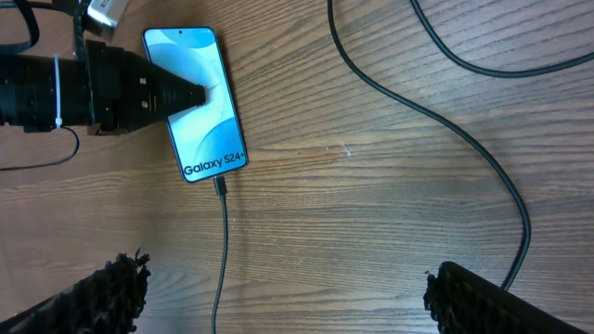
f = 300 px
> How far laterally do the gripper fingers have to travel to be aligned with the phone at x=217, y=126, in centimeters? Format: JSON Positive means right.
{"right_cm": -8.6}
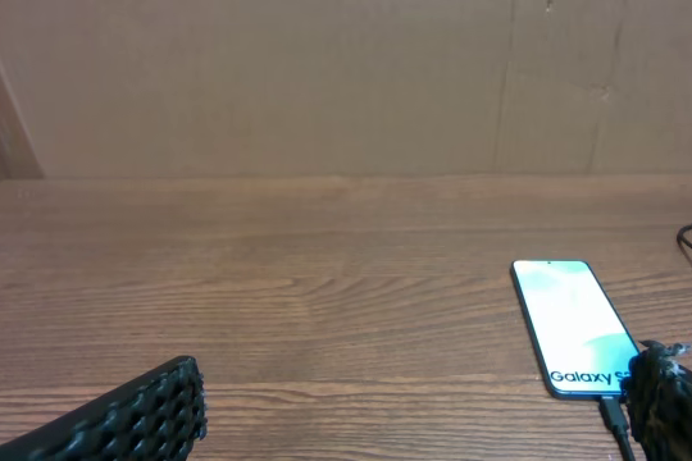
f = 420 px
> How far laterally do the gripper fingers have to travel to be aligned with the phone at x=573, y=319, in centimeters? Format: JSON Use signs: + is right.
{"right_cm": 13.8}
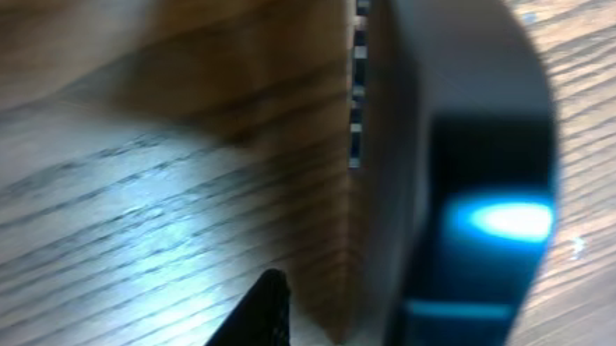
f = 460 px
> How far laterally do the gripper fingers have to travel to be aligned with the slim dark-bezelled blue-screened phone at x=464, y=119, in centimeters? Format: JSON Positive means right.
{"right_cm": 1.2}
